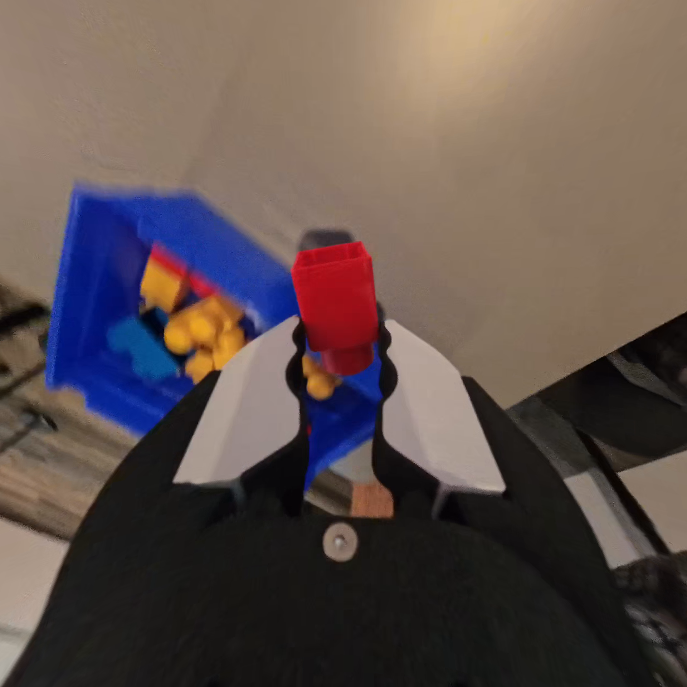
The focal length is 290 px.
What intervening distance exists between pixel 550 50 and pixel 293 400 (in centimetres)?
25.5

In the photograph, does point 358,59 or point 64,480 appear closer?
point 358,59

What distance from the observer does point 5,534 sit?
2.920 metres

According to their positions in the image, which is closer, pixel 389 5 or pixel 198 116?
pixel 389 5

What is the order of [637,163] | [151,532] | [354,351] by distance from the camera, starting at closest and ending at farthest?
[151,532], [354,351], [637,163]

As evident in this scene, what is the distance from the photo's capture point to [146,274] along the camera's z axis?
0.860 ft

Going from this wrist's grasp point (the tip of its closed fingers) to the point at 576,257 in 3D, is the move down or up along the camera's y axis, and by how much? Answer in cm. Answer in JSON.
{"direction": "up", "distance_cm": 6.1}

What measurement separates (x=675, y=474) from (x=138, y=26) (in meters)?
2.069

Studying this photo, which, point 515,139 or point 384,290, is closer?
point 515,139

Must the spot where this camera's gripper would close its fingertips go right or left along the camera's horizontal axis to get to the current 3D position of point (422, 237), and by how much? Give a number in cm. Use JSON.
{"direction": "right", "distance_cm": 6.8}

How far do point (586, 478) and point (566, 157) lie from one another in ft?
6.017

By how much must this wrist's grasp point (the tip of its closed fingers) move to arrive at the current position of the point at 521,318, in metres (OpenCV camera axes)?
(0.169, -0.014, 0.129)

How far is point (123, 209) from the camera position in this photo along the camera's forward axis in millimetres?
170

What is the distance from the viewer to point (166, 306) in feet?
0.922

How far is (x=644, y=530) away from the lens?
67.2cm

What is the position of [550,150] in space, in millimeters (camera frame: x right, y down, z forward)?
(144, -134, 200)

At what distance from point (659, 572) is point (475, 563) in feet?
1.434

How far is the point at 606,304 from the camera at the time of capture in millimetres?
254

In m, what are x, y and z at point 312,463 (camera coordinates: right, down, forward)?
(-0.037, 0.143, 0.345)

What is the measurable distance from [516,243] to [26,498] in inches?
170.06

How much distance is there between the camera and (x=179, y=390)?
0.332 m

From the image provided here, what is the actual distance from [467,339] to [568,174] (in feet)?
0.491

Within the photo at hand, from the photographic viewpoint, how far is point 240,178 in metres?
0.239

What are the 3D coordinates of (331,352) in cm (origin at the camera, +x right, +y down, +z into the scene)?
(-0.6, 0.4, 13.5)

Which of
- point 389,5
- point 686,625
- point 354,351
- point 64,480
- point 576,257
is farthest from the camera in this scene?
point 64,480

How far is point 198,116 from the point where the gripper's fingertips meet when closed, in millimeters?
209

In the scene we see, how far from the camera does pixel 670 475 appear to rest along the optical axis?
4.166ft
